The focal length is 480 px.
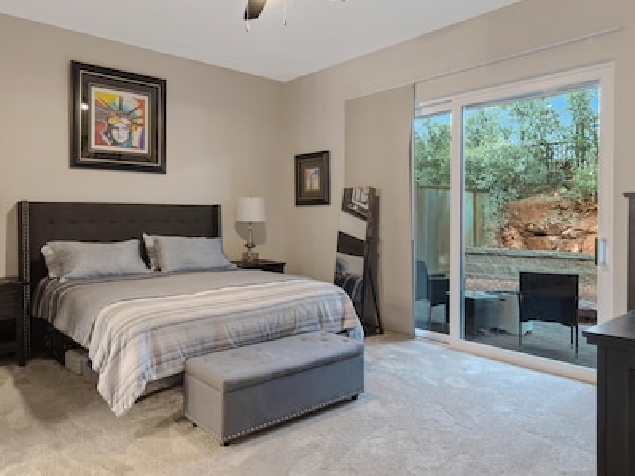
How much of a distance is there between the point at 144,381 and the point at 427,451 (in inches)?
58.7

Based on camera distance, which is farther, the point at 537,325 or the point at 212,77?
the point at 212,77

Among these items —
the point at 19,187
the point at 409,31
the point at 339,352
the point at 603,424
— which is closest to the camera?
the point at 603,424

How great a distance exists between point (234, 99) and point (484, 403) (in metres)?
4.00

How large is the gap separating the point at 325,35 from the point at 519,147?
1.98 metres

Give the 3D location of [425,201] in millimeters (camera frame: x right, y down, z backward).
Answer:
(1004, -360, -4835)

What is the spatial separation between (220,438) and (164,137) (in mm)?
3327

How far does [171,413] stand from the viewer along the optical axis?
2828 mm

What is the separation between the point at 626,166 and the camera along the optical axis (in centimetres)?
361

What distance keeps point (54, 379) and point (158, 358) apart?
131 cm

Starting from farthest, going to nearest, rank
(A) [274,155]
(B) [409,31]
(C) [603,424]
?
(A) [274,155] → (B) [409,31] → (C) [603,424]

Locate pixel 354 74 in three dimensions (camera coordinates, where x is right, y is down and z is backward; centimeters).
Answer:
(36, -177, -524)

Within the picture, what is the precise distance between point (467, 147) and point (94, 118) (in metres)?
3.43

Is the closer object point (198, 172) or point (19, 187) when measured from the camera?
point (19, 187)

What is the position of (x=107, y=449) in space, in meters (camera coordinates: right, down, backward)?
(-1.07, 1.08, -2.37)

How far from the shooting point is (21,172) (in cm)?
386

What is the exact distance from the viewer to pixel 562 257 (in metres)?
4.07

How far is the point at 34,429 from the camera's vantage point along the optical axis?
2.53 m

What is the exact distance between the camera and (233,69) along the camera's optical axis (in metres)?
5.45

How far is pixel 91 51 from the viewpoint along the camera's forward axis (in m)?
4.23

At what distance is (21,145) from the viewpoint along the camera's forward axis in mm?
3844

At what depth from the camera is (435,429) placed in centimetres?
286

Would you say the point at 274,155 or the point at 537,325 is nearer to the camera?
the point at 537,325
